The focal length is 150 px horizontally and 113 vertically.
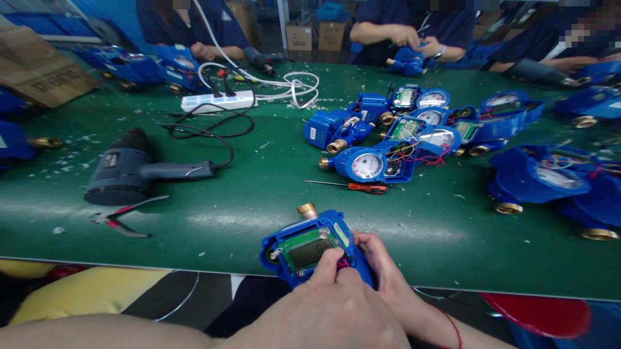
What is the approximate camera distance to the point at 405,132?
343mm

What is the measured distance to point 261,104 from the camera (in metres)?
0.565

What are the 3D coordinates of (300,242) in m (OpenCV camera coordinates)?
(-0.014, 0.095, 0.166)

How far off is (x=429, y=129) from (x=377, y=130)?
143 mm

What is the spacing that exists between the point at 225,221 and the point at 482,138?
0.635m

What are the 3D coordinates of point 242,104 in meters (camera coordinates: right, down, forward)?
(-0.237, -0.319, 0.517)

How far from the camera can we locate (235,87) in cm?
64.2

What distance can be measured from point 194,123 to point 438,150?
64.2cm

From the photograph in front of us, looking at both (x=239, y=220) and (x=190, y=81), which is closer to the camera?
(x=239, y=220)

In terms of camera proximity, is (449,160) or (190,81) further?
(190,81)

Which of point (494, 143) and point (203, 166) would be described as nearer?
point (203, 166)

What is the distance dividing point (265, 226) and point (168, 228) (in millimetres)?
176

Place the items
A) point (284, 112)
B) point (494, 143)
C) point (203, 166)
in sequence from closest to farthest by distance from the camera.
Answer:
point (203, 166)
point (494, 143)
point (284, 112)

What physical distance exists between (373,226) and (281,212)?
181mm

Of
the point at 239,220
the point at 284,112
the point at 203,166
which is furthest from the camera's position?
the point at 284,112

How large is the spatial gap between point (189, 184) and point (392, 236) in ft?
1.455

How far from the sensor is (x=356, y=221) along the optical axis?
30.1 centimetres

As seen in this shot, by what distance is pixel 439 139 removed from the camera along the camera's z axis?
0.339 m

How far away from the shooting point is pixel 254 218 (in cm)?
29.9

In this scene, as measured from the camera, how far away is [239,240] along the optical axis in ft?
0.896

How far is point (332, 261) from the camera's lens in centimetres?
12.8

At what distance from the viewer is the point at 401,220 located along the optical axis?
0.304 meters

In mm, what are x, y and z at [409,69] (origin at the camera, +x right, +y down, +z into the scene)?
(455, -678, 738)
